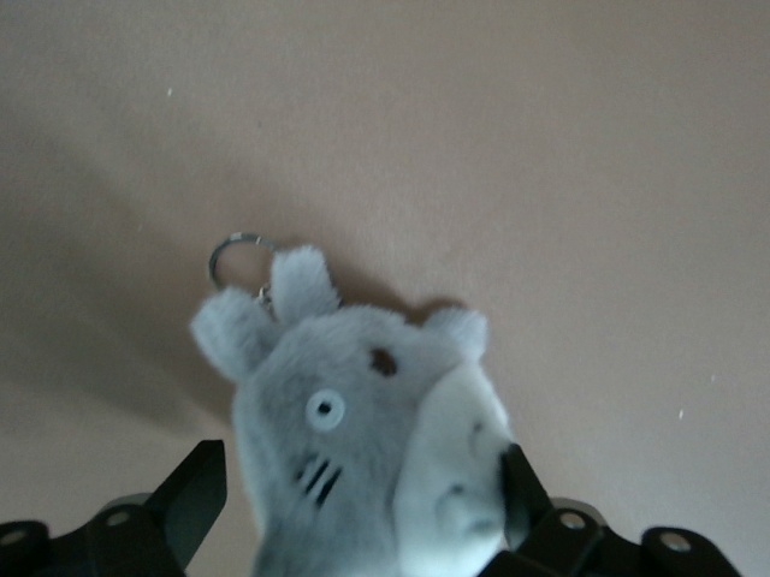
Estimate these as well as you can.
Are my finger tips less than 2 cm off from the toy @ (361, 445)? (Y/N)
N
